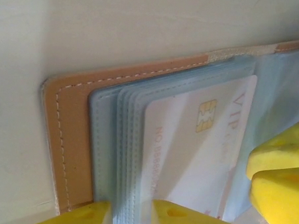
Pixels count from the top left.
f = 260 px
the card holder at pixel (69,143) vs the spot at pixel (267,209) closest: the card holder at pixel (69,143)
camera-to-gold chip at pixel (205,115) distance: 94 mm
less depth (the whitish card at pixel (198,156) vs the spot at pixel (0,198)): the spot at pixel (0,198)
